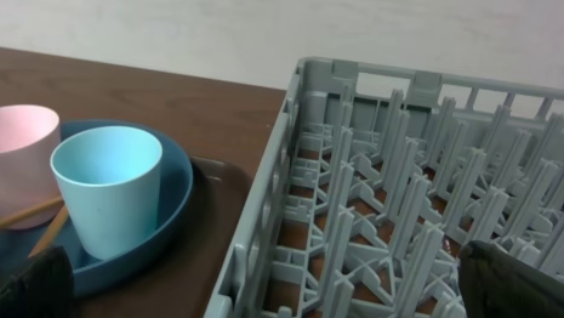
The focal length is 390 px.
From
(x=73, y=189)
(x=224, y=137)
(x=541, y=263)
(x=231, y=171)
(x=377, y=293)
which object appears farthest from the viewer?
(x=224, y=137)

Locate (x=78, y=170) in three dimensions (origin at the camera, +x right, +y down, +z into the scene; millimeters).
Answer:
(-155, 9, 289)

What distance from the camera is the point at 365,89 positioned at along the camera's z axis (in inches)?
21.41

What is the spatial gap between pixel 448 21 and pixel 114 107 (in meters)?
0.46

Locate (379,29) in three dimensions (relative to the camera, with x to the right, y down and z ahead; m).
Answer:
(0.133, -0.178, 0.540)

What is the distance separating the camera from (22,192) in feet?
0.94

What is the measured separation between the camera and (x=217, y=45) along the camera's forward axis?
1.942 ft

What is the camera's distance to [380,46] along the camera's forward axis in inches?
21.70

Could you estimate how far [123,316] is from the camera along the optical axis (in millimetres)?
269

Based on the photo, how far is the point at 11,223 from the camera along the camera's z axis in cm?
27.4

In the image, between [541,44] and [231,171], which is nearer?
[231,171]

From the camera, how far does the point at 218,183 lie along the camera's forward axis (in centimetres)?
40.0

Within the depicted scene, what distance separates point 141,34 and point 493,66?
0.52 metres

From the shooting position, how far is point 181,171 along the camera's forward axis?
340mm

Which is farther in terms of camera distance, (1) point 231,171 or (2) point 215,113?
(2) point 215,113

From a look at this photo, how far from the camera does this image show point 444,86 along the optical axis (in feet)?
1.70

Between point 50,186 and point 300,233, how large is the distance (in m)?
0.21

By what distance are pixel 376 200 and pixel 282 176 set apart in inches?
4.40

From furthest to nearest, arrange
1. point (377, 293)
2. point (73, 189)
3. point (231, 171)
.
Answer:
point (231, 171) > point (377, 293) > point (73, 189)

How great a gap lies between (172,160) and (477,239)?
0.848 feet

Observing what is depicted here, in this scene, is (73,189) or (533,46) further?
(533,46)

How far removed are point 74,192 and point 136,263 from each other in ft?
0.22

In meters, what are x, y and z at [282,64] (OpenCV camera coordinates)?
(-0.001, -0.143, 0.590)
